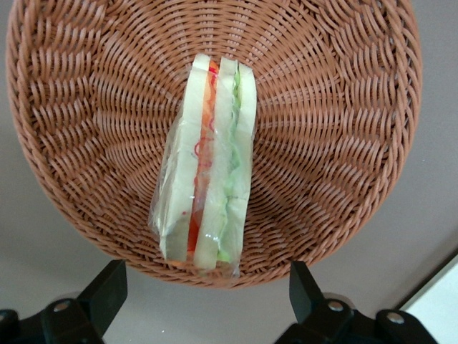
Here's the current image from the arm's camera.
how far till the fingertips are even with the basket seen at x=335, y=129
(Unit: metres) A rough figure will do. The forward offset of the basket from the gripper's fingertips along the approach axis is 0.08 metres.
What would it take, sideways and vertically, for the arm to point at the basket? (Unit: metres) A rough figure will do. In the plane perpendicular to the gripper's axis, the tool must move to align with the basket by 0.10 metres to the right and 0.08 metres up.
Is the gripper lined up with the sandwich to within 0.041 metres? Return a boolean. False
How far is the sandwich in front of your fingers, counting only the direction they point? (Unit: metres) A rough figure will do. Counting only the direction the gripper points, the sandwich is ahead of the jaw tips by 0.01 metres.
